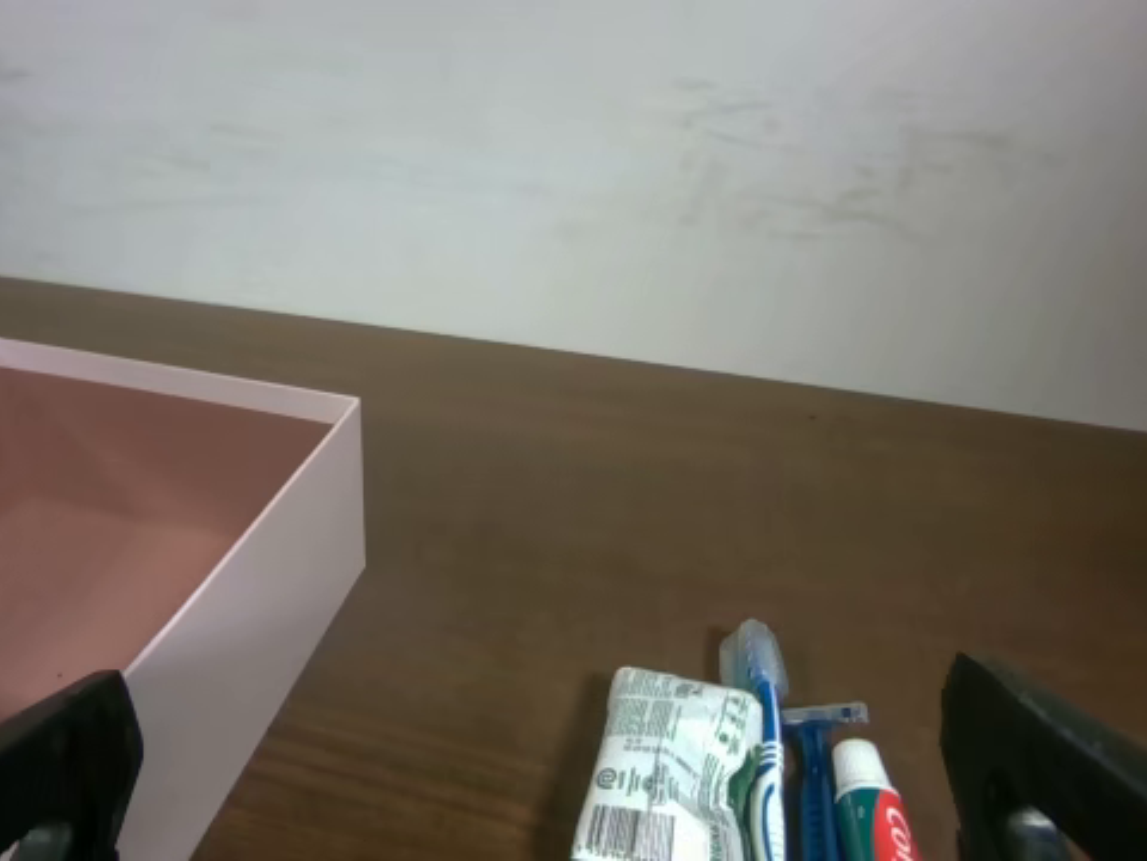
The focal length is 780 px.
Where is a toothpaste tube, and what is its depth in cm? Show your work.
Location: (868, 809)
Opposite edges: (838, 805), (900, 797)
Apparent size = sqrt((900 - 838)**2 + (805 - 797)**2) = 63 px
Real size ~ 2.1 cm
Distance = focal length * real size / apparent size = 780 * 2.1 / 63 = 26.0 cm
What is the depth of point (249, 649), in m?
0.28
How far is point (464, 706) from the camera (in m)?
0.31
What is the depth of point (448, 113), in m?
0.56
